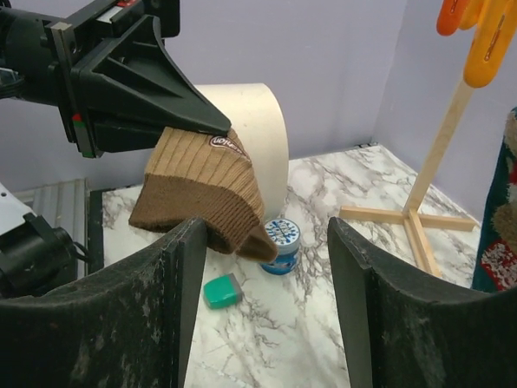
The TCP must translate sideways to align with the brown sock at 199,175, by 3.4 cm to the left.
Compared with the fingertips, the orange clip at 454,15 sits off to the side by 12.4 cm to the right.
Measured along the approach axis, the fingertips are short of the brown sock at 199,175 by 3.3 cm.
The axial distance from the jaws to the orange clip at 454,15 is 14.9 cm.
